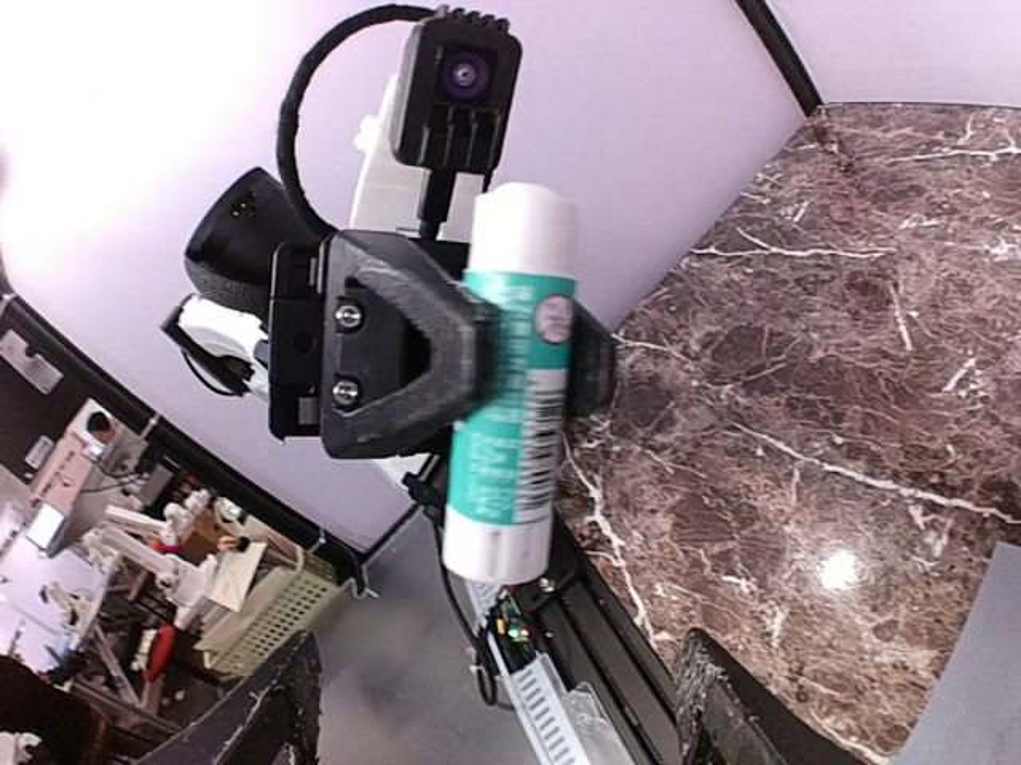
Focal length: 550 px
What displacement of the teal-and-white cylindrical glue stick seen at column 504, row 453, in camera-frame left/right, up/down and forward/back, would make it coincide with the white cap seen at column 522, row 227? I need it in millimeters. right by 3 mm, up by 44 mm, back by 6 mm
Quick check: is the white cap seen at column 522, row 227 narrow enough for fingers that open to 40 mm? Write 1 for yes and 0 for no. 1
